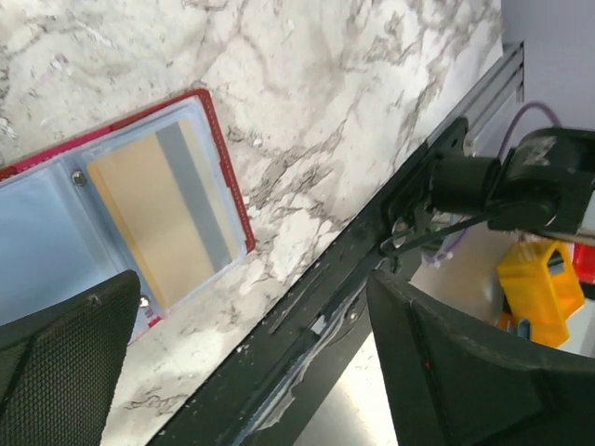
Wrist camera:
- Give me the range from the camera to the spot at [360, 332].
1: 21 cm
2: 39 cm
- 2
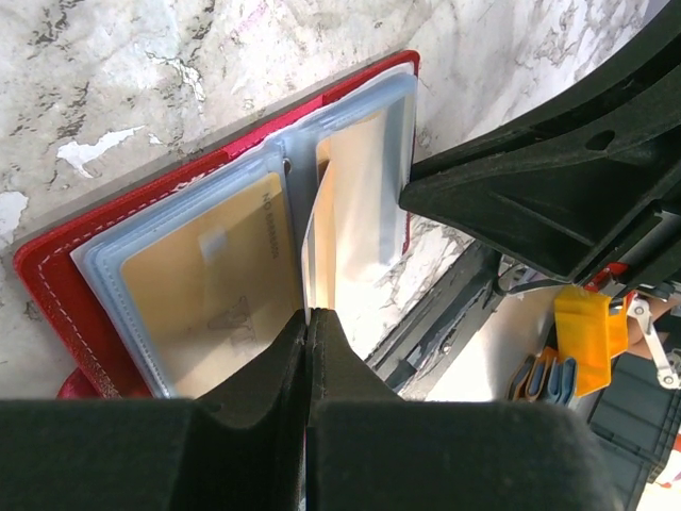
- Give me the range from the camera to the spot at [480, 313].
1: 42 cm
2: 360 cm
3: 175 cm
4: 86 cm
- 1
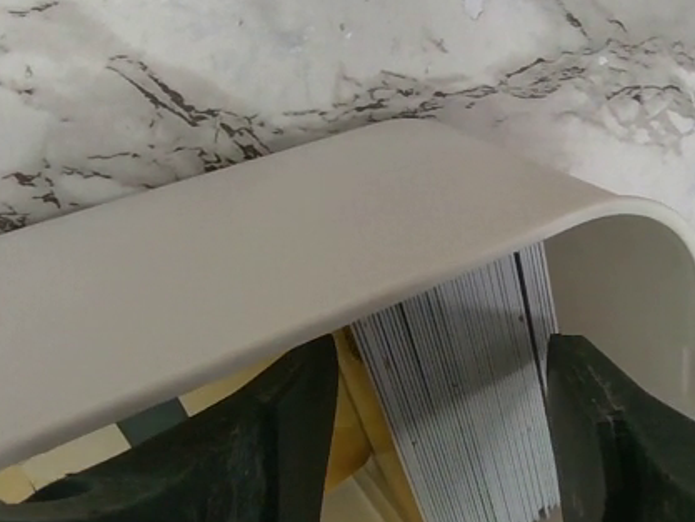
- Give me the range from the camera to the spot at [162, 224].
1: 20 cm
2: 14 cm
- 2
